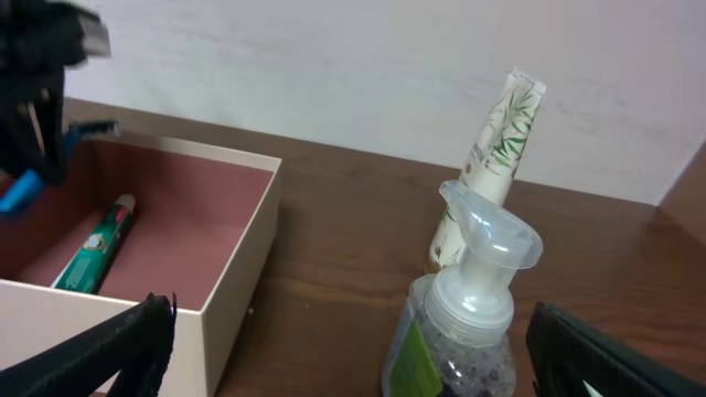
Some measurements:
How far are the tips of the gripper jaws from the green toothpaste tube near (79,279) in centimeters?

27.8 cm

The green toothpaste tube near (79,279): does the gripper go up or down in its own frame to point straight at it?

down

